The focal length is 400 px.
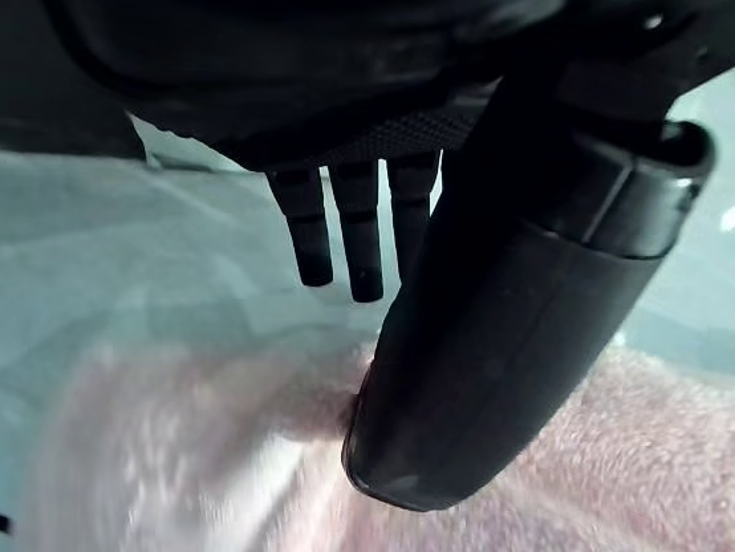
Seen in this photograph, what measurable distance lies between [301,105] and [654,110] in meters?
0.04

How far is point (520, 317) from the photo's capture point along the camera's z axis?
0.150 feet

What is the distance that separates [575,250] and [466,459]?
0.04 metres

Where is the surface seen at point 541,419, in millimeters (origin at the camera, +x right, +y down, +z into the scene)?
(24, 20, 53)

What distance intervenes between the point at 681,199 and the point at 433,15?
0.03m

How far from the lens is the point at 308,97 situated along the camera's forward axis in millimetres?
56

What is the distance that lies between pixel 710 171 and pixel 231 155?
0.221ft

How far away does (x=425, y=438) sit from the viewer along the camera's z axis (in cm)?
6.0

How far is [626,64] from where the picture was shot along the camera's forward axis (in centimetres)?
4.0

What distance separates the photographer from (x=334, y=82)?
53 mm

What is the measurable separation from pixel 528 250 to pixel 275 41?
0.04 m

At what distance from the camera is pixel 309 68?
51 mm

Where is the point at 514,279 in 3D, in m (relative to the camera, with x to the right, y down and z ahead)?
(0.016, 0.000, 0.044)

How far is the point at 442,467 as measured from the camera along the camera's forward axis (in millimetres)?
63

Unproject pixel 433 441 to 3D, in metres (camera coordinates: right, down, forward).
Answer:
(0.010, 0.025, 0.060)

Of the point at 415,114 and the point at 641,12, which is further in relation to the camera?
the point at 415,114

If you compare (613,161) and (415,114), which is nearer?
(613,161)

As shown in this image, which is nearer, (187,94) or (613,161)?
(613,161)

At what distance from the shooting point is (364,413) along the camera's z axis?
70 mm

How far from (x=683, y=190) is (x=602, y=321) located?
0.02 m

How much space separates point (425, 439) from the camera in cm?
6.0
